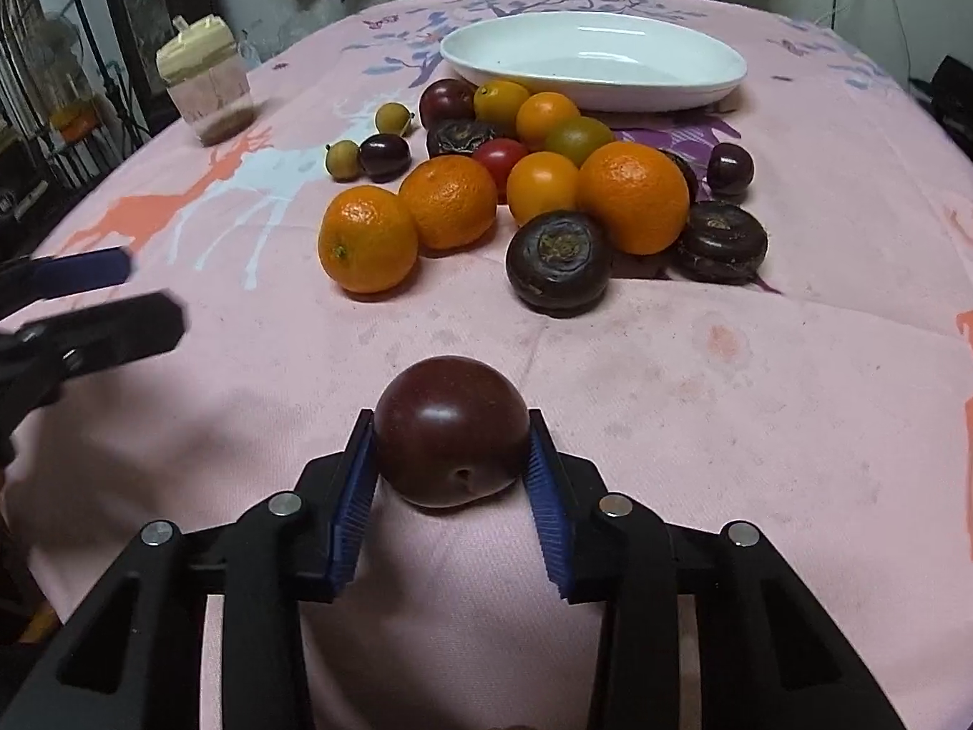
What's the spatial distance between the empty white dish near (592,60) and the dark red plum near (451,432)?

14.6 inches.

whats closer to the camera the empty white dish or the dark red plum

The dark red plum.

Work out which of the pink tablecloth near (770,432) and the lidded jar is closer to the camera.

The pink tablecloth.

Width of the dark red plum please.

1.5 inches.

